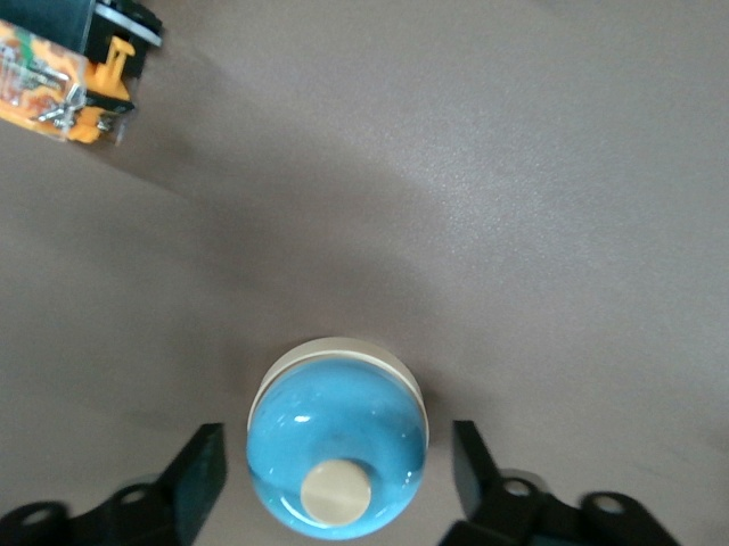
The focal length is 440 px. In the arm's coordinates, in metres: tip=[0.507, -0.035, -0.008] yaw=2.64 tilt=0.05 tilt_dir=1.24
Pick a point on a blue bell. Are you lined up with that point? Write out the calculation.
Blue bell: at (338, 446)
Spot straight below the gripper: (338, 435)
Offset right in the image ~ 0.003 m
Offset up in the image ~ 0.016 m (as if seen from straight overhead; perspective puts the point's pixel below the landing spot)
Image right, in the arm's axes = (cos(yaw), sin(yaw)) = (cos(2.64), sin(2.64)) = (-0.877, 0.481)
Image up, in the arm's axes = (-sin(yaw), cos(yaw)) = (-0.481, -0.877)
Move = offset right * image right + offset up * image up = 0.003 * (-0.877, 0.481) + 0.016 * (-0.481, -0.877) = (-0.010, -0.013) m
Goal = tip + move = (0.507, -0.035) + (-0.010, -0.013) = (0.497, -0.048) m
Length of the move = sqrt((-0.010)**2 + (-0.013)**2) = 0.016 m
Lined up (within 0.02 m)? 0.016 < 0.02, so yes
